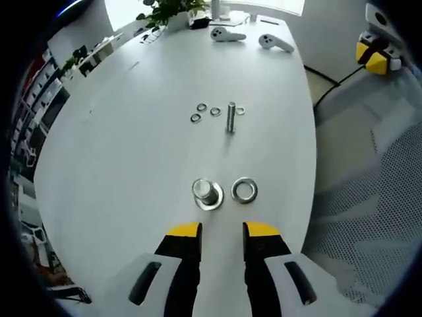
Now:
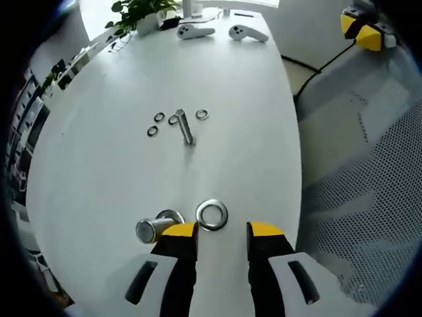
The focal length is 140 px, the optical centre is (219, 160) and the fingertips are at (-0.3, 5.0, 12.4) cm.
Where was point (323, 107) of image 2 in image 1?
[337, 117]
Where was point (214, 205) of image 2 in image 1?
[247, 182]
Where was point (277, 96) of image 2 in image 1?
[300, 105]
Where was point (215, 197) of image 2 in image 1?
[249, 177]
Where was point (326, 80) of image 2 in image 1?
[343, 93]
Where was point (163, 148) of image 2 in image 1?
[204, 135]
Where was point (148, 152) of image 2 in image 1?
[189, 137]
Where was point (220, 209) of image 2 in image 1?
[252, 186]
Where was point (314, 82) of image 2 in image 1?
[332, 94]
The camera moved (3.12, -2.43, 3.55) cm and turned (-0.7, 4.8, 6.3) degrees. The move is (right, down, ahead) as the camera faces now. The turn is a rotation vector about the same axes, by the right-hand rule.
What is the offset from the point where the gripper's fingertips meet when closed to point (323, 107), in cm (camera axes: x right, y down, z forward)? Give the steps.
Match in image 1: (337, 117)
Lens distortion: too large to triangulate
Depth by eye ≈ 17.0 cm
Right of the camera ≈ 17.0 cm
Down from the camera ≈ -8.6 cm
Offset = (right, down, depth) − fingertips = (17.0, -8.6, 17.0) − (-0.3, 5.0, 12.4) = (17.3, -13.6, 4.6) cm
Between the fingers? no
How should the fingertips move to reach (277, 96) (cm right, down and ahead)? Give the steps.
Match in image 1: (300, 105)
Lens distortion: too large to triangulate
Depth by eye ≈ 21.9 cm
Right of the camera ≈ 10.6 cm
Down from the camera ≈ -11.6 cm
Offset = (right, down, depth) − fingertips = (10.6, -11.6, 21.9) − (-0.3, 5.0, 12.4) = (10.9, -16.6, 9.5) cm
Between the fingers? no
